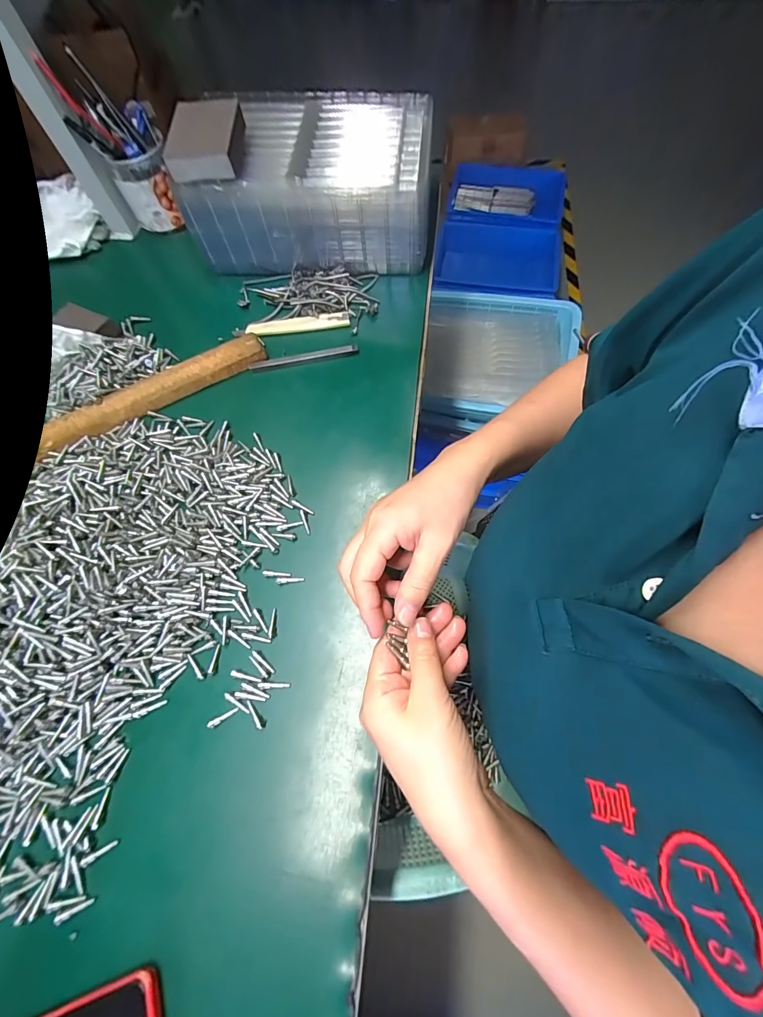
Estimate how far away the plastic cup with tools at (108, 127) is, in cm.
48.1
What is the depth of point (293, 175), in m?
0.422
